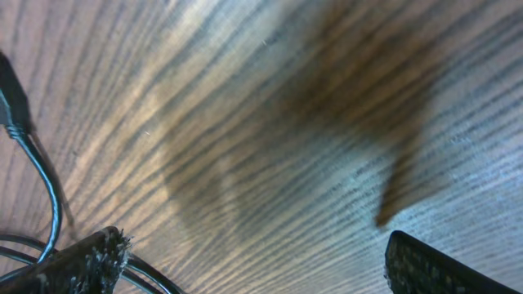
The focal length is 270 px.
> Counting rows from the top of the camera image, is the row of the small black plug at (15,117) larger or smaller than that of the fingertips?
smaller
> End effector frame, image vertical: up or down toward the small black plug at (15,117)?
up
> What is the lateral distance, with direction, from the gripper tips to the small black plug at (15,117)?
118 millimeters left
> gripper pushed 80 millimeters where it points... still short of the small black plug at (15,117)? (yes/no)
no
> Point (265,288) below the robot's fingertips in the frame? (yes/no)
yes
